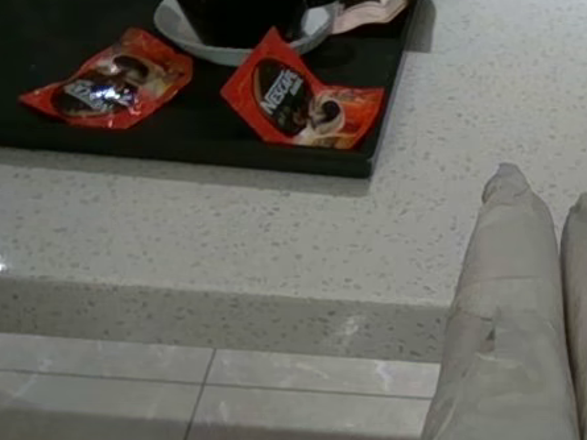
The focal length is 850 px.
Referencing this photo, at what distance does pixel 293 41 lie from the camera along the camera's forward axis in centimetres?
46.5

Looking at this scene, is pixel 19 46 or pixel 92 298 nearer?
pixel 92 298

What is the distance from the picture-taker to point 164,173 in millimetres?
401

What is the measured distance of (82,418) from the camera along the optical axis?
1.339 m

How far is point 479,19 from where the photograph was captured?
48.3 cm

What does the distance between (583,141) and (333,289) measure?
0.495 ft

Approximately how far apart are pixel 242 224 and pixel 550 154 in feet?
0.483

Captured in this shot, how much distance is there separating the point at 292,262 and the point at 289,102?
92 mm

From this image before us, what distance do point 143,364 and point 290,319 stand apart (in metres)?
1.086

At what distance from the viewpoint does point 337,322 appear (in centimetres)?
34.9

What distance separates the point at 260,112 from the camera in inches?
16.09

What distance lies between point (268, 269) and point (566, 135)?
16.2cm

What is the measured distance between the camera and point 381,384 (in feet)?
4.335

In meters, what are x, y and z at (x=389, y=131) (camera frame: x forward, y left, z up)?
(0.416, -0.047, 0.043)

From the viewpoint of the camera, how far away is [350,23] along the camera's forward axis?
48.2 centimetres

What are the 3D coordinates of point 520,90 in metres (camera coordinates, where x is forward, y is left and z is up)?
(0.434, -0.117, 0.068)

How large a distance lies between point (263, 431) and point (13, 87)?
2.999ft

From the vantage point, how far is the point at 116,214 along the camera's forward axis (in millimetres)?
385

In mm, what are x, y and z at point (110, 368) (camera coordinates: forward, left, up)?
(1399, 274, -232)
